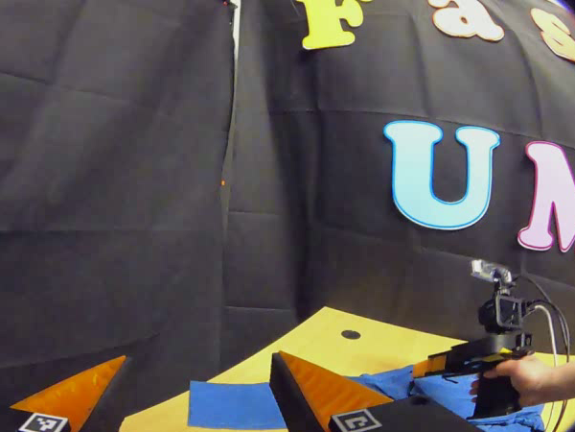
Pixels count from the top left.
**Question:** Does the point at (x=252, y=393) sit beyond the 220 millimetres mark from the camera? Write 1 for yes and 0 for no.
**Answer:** 1

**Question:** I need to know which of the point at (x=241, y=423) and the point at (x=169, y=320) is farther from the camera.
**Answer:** Of the point at (x=241, y=423) and the point at (x=169, y=320), the more distant from the viewpoint is the point at (x=169, y=320).

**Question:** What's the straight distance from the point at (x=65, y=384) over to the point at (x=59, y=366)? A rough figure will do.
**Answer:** The actual distance between the point at (x=65, y=384) and the point at (x=59, y=366) is close to 735 millimetres.

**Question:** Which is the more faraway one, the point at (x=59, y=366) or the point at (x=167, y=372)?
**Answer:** Given the point at (x=59, y=366) and the point at (x=167, y=372), the farther one from the lens is the point at (x=167, y=372).

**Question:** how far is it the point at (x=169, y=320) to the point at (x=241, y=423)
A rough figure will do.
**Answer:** The distance of the point at (x=169, y=320) from the point at (x=241, y=423) is about 540 millimetres.

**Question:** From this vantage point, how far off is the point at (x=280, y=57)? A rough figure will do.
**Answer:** Relative to the camera, the point at (x=280, y=57) sits at a depth of 938 millimetres.

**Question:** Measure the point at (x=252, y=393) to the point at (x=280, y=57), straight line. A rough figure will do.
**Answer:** The 3D distance between the point at (x=252, y=393) and the point at (x=280, y=57) comes to 1078 millimetres.

